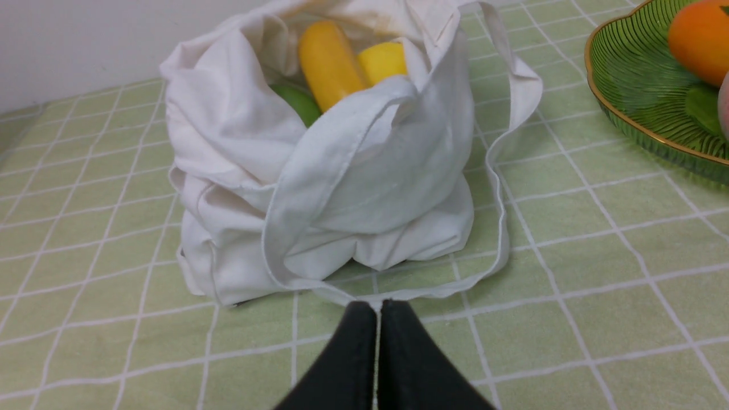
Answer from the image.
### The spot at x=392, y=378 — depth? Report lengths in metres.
Roughly 0.089 m from the viewpoint.

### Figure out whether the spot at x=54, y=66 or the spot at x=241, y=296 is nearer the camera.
It's the spot at x=241, y=296.

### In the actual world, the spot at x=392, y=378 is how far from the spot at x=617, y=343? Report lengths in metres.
Roughly 0.199 m in a straight line.

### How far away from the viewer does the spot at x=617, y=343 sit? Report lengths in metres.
0.247 m or so.

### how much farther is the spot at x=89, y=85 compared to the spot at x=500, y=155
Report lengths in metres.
0.187 m, approximately.

